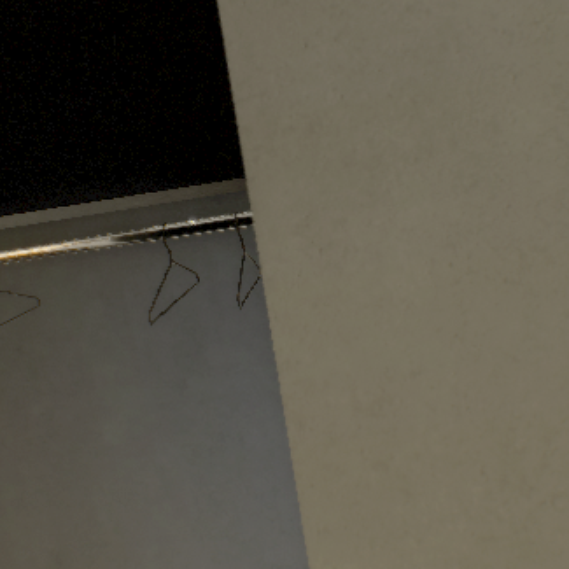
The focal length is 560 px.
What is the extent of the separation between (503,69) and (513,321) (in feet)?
0.93

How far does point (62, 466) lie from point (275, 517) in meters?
0.55

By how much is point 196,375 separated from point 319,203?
2.92 feet

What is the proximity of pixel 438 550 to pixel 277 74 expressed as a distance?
585mm

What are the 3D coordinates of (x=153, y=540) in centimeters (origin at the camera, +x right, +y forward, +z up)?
(-33, 152, -63)

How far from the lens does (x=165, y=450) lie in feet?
4.82

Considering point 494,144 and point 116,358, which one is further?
point 116,358

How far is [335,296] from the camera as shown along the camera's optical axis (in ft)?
2.15

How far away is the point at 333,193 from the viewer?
629 millimetres

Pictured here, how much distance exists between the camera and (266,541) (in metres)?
1.52

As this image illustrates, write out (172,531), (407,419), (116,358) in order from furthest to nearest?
1. (172,531)
2. (116,358)
3. (407,419)

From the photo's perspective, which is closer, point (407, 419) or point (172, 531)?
point (407, 419)

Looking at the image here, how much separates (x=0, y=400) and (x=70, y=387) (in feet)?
0.60

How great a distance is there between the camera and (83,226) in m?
1.35

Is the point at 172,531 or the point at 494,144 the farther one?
the point at 172,531

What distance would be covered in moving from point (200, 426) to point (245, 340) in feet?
0.81

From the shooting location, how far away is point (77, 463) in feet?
4.86

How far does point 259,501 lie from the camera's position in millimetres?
1493

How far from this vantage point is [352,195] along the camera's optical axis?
0.63 metres

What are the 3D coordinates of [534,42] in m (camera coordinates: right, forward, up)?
(0.27, 0.59, 0.27)

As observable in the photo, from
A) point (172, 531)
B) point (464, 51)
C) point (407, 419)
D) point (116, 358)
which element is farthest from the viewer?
point (172, 531)

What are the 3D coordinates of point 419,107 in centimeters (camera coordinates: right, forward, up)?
(15, 61, 20)

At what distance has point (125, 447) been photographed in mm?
1468
